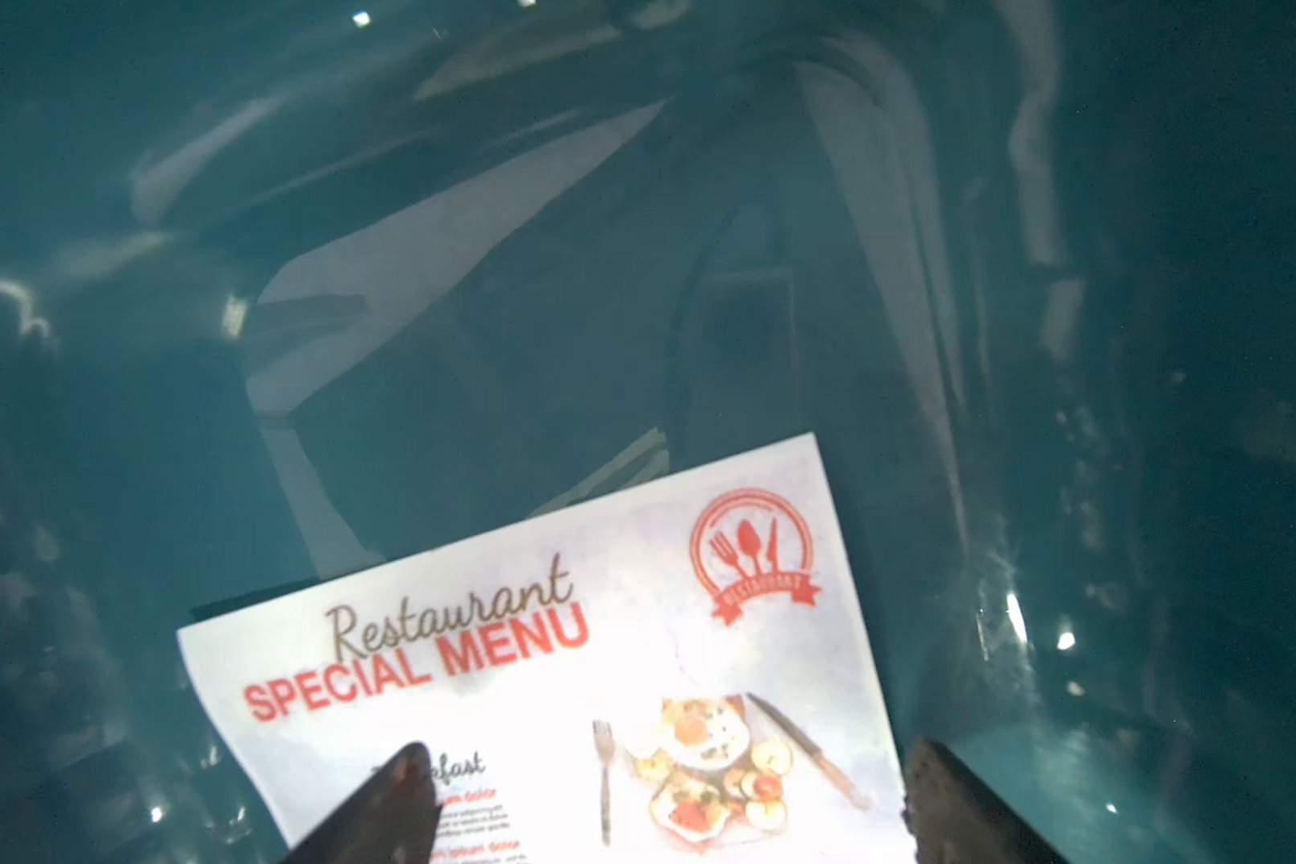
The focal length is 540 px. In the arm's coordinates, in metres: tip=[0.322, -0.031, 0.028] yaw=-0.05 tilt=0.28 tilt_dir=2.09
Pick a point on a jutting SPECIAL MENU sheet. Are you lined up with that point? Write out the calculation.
Jutting SPECIAL MENU sheet: at (623, 659)
Going straight down, the gripper lands at: (683, 716)
Offset right in the image ≈ -0.012 m
Offset up in the image ≈ 0.011 m
Image right, in the arm's axes = (cos(yaw), sin(yaw)) = (cos(-0.05), sin(-0.05)) = (0.999, -0.050)
Image up, in the arm's axes = (-sin(yaw), cos(yaw)) = (0.050, 0.999)
Move = offset right × image right + offset up × image up = -0.012 × (0.999, -0.050) + 0.011 × (0.050, 0.999) = (-0.011, 0.012) m
Goal = tip + move = (0.322, -0.031) + (-0.011, 0.012) = (0.311, -0.019) m
Distance to move = √((-0.011)² + 0.012²) = 0.016 m
Lined up (within 0.02 m)? 0.016 < 0.02, so yes
